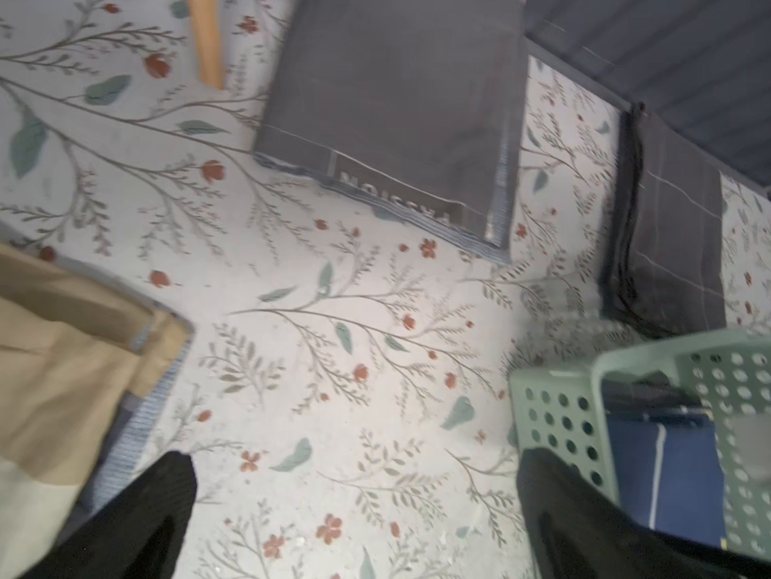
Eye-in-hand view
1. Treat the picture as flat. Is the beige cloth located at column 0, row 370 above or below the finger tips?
above
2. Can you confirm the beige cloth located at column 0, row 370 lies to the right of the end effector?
no
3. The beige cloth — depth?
158 mm
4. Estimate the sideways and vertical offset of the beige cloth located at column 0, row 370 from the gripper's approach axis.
left: 162 mm; down: 22 mm
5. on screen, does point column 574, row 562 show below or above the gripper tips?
below
